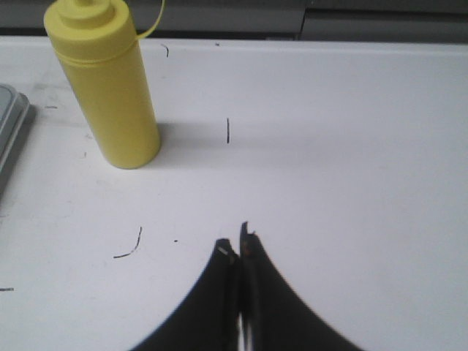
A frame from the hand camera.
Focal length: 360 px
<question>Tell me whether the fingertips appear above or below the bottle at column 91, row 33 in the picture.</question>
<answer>below</answer>
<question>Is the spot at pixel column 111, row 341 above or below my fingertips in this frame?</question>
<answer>below</answer>
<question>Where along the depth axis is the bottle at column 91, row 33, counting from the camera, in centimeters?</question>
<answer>25</answer>
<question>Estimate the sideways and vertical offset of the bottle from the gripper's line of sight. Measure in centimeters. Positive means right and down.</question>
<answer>-10, -7</answer>
